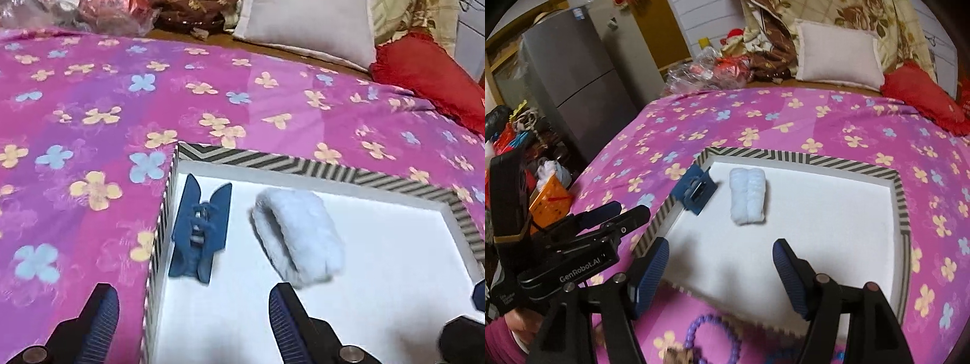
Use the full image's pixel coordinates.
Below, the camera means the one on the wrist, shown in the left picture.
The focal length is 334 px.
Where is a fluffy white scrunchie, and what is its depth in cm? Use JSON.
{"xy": [299, 235], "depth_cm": 23.4}
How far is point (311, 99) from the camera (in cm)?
46.9
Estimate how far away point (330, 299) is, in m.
0.237
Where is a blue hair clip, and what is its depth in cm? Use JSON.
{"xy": [197, 232], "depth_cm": 22.3}
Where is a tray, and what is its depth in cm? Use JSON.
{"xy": [309, 164], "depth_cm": 30.1}
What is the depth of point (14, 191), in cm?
27.9
